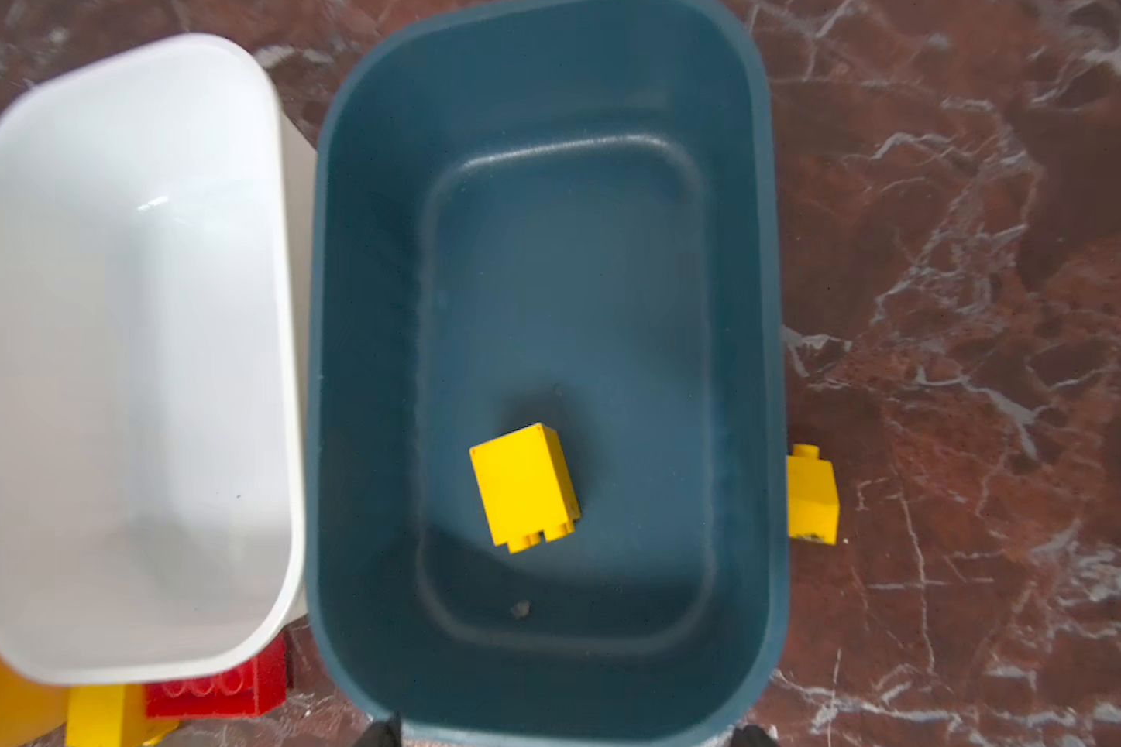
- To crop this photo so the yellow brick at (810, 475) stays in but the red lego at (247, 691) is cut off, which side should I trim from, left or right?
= left
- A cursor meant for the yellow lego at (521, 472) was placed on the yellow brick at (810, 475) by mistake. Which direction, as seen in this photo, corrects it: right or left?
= left
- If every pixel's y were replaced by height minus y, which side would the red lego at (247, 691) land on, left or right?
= left
